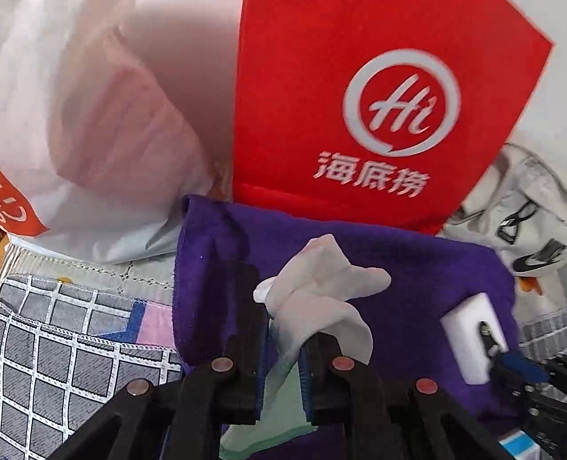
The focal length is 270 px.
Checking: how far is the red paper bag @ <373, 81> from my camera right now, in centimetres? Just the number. 14.8
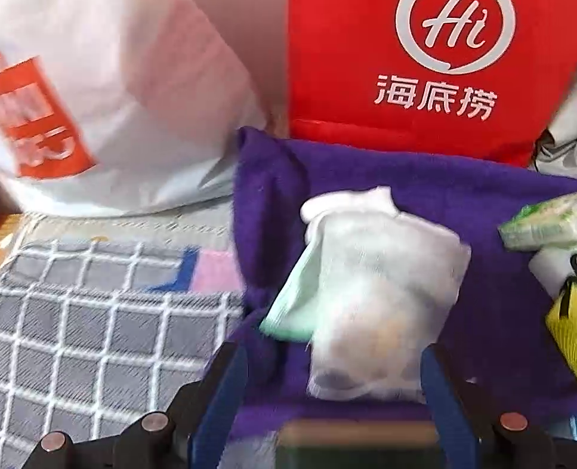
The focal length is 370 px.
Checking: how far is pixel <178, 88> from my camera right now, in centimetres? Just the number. 20.6
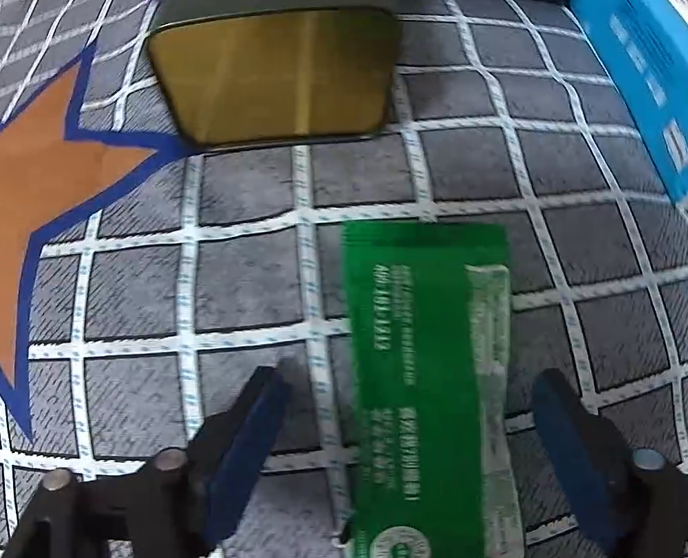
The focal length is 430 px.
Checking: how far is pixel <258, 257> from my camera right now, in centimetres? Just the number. 14.0
